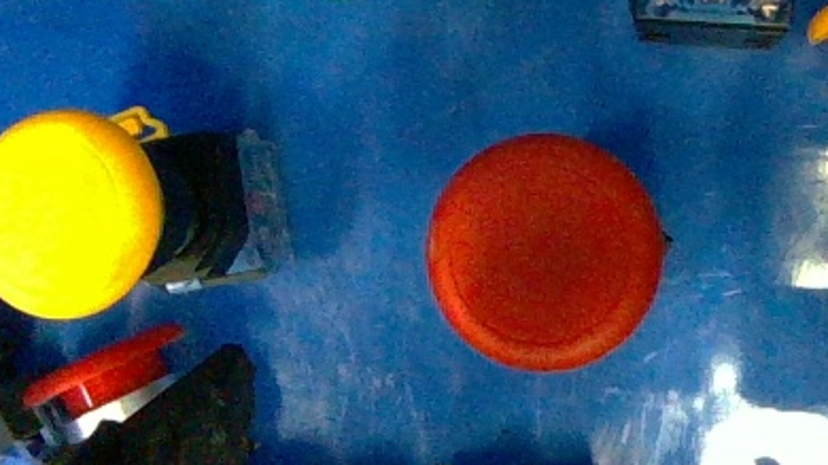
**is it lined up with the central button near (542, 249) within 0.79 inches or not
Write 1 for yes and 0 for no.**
1

